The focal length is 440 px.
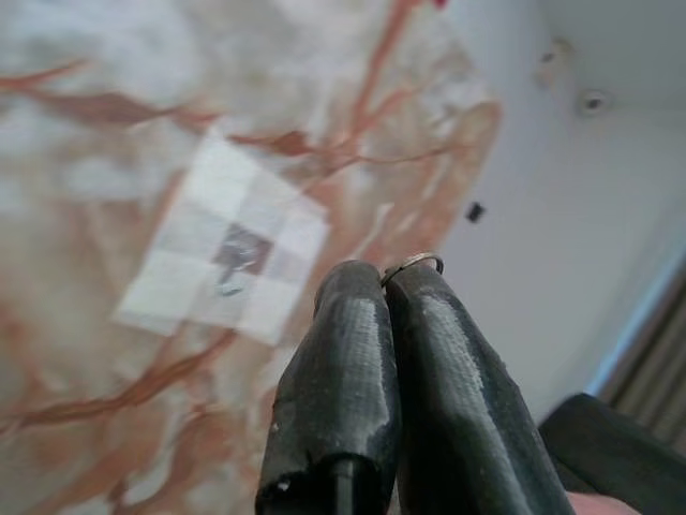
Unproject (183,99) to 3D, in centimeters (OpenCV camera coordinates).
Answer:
(-8.3, -7.8, 22.3)

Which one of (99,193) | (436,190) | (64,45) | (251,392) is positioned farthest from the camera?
(436,190)

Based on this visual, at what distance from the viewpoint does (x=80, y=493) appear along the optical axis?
0.251 m

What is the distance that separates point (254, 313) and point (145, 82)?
0.159m

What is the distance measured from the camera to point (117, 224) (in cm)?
21.9

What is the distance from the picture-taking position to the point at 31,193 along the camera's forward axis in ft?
0.626

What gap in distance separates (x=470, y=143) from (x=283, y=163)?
0.222 meters

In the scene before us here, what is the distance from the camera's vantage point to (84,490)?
0.826 feet

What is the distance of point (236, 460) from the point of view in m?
0.329

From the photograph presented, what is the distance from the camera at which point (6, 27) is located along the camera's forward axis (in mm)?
170

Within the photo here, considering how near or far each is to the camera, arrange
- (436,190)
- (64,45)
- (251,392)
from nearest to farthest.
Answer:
(64,45), (251,392), (436,190)

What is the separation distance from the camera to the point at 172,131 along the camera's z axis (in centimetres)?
22.4

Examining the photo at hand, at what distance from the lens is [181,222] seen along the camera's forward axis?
241 millimetres

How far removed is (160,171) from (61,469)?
0.176 m

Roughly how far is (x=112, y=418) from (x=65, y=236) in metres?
0.115

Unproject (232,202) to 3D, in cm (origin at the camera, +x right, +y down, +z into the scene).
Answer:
(-6.7, -2.8, 25.9)

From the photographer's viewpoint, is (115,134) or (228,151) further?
(228,151)

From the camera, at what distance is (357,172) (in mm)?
325

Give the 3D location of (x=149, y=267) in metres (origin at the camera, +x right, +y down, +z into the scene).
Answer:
(-0.107, 0.011, 0.237)

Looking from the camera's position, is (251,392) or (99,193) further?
(251,392)

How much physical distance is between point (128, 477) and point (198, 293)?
0.127 m

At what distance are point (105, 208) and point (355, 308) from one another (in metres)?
0.192

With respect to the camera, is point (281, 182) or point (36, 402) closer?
point (36, 402)
